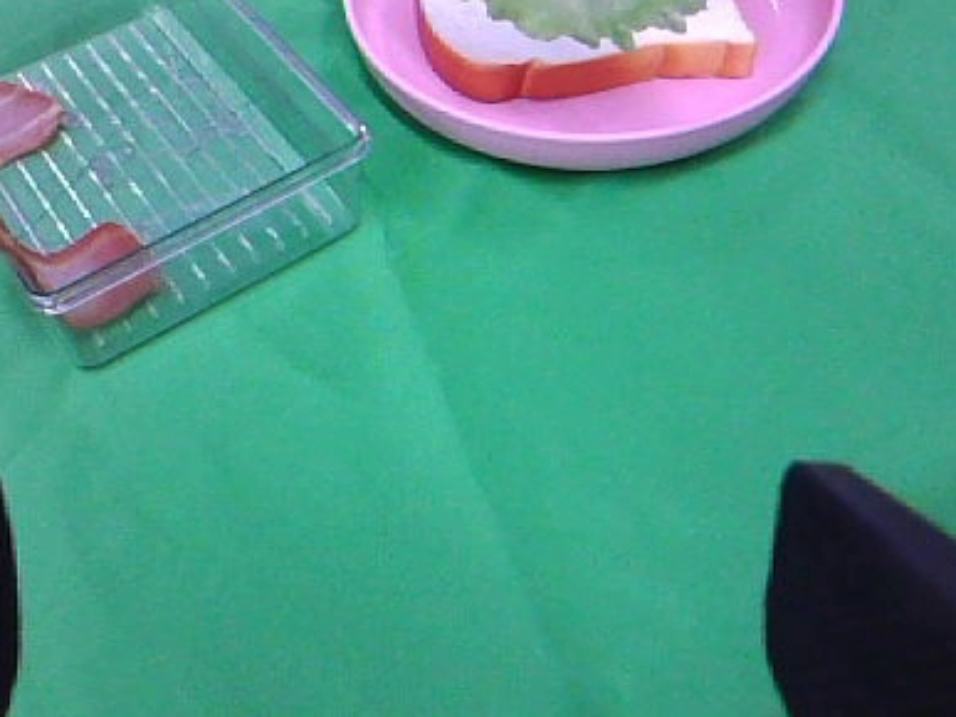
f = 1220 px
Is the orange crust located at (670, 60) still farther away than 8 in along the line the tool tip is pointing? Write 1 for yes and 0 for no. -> 1
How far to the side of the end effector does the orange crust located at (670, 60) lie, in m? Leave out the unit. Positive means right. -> +0.123
